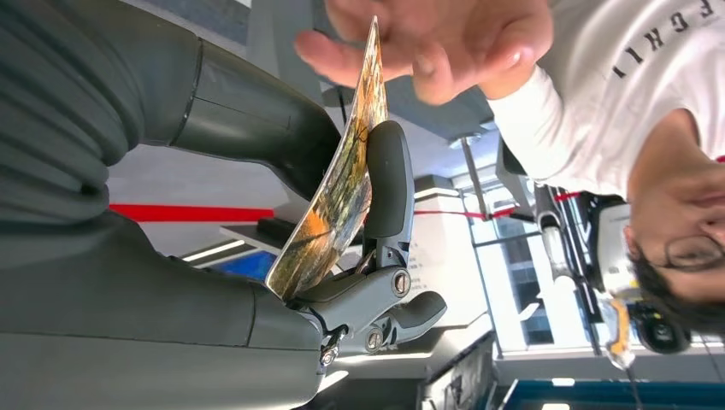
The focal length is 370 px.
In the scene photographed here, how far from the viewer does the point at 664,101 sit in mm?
583

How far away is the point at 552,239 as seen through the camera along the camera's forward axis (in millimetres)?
1643

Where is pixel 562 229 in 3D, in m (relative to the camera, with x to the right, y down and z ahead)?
(0.899, 0.089, 1.636)

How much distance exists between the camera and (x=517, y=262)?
5.792 meters

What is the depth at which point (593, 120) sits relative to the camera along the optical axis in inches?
23.81

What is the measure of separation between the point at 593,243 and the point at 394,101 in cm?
164.5

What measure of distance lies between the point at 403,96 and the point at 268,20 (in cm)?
159.6

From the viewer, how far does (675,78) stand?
58.4 centimetres

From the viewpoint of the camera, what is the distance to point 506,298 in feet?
19.057

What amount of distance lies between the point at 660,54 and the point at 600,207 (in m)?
1.131

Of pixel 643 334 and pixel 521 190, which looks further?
pixel 521 190

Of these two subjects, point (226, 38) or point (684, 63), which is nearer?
point (684, 63)

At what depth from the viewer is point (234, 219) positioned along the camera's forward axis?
4.048 ft

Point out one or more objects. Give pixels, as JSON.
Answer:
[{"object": "card", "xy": [338, 183]}]

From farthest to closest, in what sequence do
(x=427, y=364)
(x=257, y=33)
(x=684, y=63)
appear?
(x=427, y=364), (x=257, y=33), (x=684, y=63)

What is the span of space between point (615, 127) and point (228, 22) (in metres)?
1.491

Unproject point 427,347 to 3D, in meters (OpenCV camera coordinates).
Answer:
(0.947, 1.978, 5.266)

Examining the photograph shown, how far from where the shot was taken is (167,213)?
1047 millimetres
